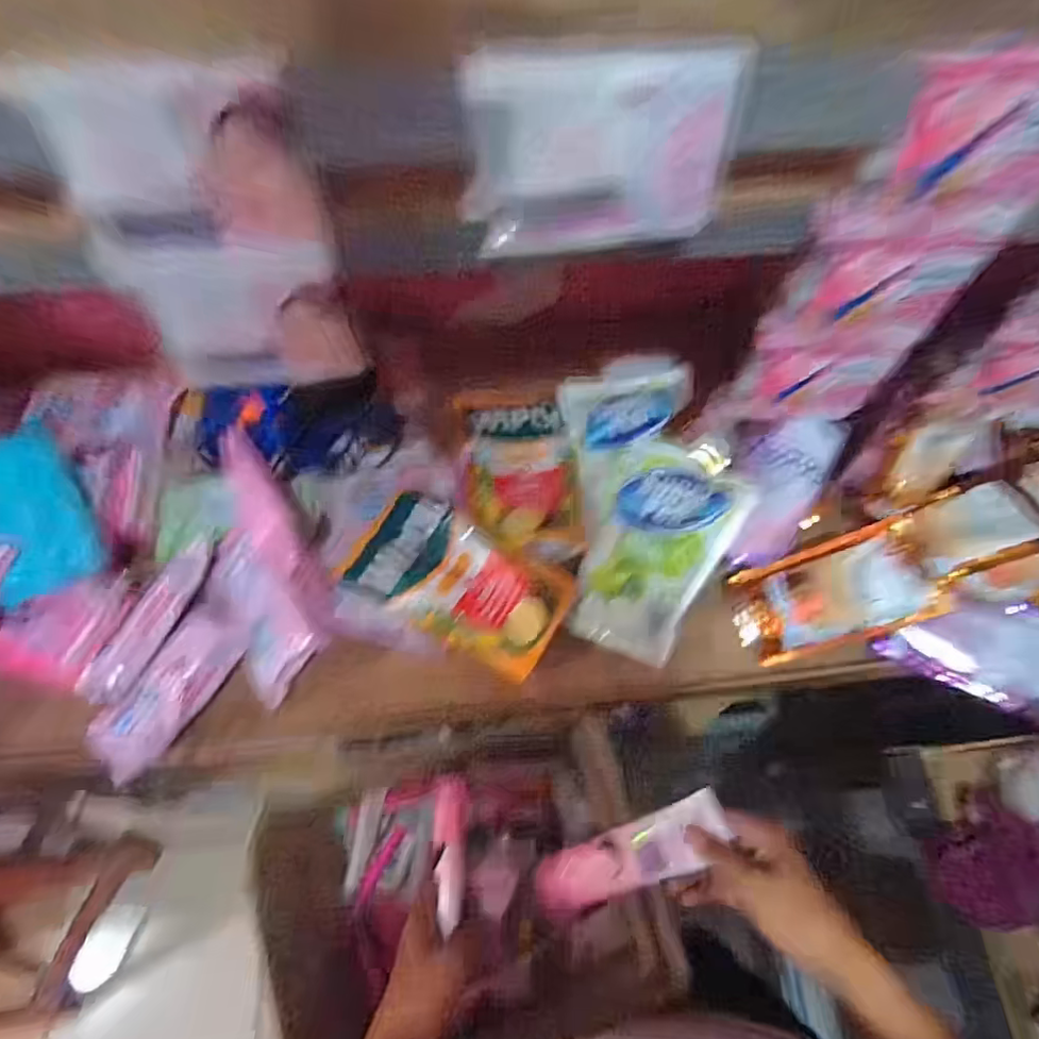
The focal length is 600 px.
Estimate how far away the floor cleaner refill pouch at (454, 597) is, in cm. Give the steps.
Edges: (369, 525), (552, 640)
Physical size ~ 22.3 cm
Size in the image = sqrt((552 - 369)**2 + (640 - 525)**2) = 216 px
Depth = focal length * physical size / size in the image = 600 * 22.3 / 216 = 61.9 cm
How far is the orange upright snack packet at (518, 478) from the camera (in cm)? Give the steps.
Edges: (523, 391), (545, 561)
Physical size ~ 20.0 cm
Size in the image = sqrt((545 - 523)**2 + (561 - 391)**2) = 171 px
Depth = focal length * physical size / size in the image = 600 * 20.0 / 171 = 70.2 cm
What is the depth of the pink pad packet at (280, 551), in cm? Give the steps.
Edges: (228, 431), (289, 689)
Physical size ~ 26.5 cm
Size in the image = sqrt((289 - 228)**2 + (689 - 431)**2) = 265 px
Depth = focal length * physical size / size in the image = 600 * 26.5 / 265 = 60.0 cm
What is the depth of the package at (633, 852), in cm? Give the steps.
Edges: (537, 901), (726, 820)
Physical size ~ 16.9 cm
Size in the image = sqrt((726 - 537)**2 + (901 - 820)**2) = 206 px
Depth = focal length * physical size / size in the image = 600 * 16.9 / 206 = 49.2 cm
